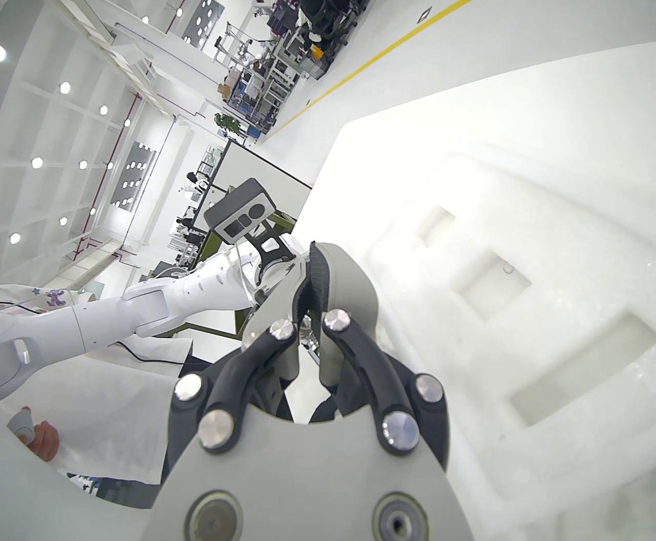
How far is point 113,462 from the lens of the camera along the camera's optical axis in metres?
0.50

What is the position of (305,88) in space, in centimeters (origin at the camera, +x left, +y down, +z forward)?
(24.4, -306.2, 428.8)

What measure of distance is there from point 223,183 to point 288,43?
3682 millimetres

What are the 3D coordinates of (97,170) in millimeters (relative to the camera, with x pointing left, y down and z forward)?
(5101, -2038, 5391)

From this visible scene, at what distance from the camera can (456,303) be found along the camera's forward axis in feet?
0.72

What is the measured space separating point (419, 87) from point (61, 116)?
19.177 feet

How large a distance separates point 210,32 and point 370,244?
7359 millimetres

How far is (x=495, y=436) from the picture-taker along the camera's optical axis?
160 mm

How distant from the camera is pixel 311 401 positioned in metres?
0.39

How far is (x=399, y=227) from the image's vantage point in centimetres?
30.9

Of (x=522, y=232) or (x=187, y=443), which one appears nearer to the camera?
(x=187, y=443)

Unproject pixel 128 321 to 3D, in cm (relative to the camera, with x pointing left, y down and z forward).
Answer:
(35.8, 11.7, 44.8)

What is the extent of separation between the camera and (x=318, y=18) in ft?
10.33

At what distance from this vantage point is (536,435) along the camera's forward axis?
14.2 cm

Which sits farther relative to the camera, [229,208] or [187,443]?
[229,208]

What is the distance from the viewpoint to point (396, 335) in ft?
0.82

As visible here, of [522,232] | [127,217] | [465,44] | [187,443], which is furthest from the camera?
[127,217]

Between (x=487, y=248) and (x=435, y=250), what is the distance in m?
0.05

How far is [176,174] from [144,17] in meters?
3.06

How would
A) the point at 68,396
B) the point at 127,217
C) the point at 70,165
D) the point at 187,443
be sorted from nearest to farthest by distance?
the point at 187,443 → the point at 68,396 → the point at 70,165 → the point at 127,217

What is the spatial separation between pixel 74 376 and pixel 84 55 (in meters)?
6.12

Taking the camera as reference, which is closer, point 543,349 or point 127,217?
point 543,349

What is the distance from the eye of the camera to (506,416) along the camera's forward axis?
6.31 inches
